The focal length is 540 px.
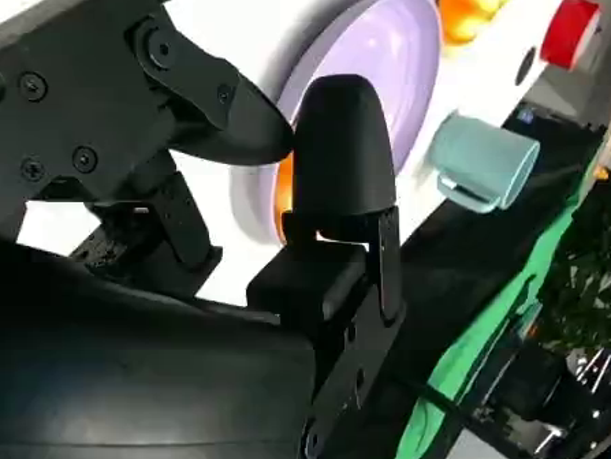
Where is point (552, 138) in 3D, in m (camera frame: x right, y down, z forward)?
(0.562, -0.207, 1.192)

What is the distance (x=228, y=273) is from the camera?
37.1 centimetres

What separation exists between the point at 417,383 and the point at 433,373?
4.3 centimetres

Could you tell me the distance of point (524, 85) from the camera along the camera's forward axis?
0.799 metres

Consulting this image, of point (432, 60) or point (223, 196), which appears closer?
point (223, 196)

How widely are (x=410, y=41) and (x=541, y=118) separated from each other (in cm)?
97.6

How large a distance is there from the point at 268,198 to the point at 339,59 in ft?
0.335

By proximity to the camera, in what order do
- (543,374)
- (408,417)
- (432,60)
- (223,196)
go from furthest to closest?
(543,374) → (408,417) → (432,60) → (223,196)

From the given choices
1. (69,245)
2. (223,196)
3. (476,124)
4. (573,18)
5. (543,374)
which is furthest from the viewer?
(543,374)

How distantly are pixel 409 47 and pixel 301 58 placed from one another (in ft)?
0.380

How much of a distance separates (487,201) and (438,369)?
18.26 inches

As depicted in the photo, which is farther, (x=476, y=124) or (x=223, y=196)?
(x=476, y=124)

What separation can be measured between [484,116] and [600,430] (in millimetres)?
4805

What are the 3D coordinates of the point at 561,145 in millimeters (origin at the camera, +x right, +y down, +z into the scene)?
(575, -189, 1179)

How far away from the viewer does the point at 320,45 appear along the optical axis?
29.1 cm

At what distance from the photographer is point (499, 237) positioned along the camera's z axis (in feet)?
3.453

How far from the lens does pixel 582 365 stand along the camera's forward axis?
4.436m

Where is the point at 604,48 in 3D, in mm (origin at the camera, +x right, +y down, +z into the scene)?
(1206, -732, 2094)

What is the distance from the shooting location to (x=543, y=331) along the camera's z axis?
14.604 ft

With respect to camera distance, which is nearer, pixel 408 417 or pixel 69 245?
pixel 69 245

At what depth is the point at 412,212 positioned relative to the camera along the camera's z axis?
0.636m

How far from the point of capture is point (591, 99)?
2.221m

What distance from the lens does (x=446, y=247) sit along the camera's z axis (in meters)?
1.032
